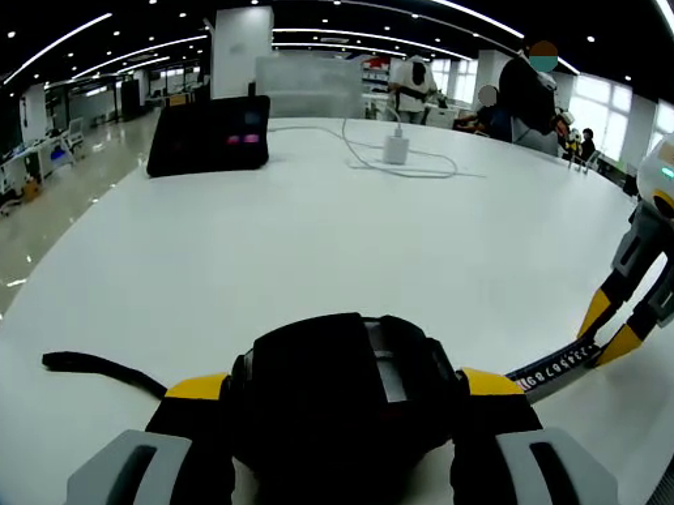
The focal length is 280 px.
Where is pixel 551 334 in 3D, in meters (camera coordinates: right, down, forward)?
(0.185, 0.073, 0.179)

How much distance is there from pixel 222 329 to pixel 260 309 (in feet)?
0.108

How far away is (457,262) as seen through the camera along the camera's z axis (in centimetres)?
26.1

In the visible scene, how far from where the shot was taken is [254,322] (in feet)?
0.615

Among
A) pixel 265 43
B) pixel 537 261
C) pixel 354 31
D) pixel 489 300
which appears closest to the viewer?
pixel 489 300

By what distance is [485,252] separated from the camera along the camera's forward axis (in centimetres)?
28.0

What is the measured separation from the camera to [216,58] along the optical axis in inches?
143.44

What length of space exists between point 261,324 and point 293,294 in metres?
0.038

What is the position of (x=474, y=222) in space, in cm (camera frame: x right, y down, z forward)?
(18.5, -4.0, 33.9)

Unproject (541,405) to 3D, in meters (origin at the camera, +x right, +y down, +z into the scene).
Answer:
(0.137, 0.106, 0.128)

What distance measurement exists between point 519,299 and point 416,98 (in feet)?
8.811

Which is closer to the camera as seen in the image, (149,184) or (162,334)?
(162,334)

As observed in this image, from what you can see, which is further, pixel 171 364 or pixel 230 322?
pixel 230 322

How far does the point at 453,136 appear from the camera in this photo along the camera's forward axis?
3.186ft

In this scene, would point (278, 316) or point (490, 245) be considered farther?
point (490, 245)

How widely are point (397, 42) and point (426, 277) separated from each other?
671.9cm

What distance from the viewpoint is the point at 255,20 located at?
341.3 centimetres

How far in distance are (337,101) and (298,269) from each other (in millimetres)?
1072

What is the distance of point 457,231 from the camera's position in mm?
315

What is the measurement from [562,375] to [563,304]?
11.2 cm

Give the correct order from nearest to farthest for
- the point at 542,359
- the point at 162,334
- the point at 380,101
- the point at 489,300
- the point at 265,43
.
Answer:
the point at 542,359 < the point at 162,334 < the point at 489,300 < the point at 380,101 < the point at 265,43

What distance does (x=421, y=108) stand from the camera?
2421 millimetres

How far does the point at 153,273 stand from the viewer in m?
0.218
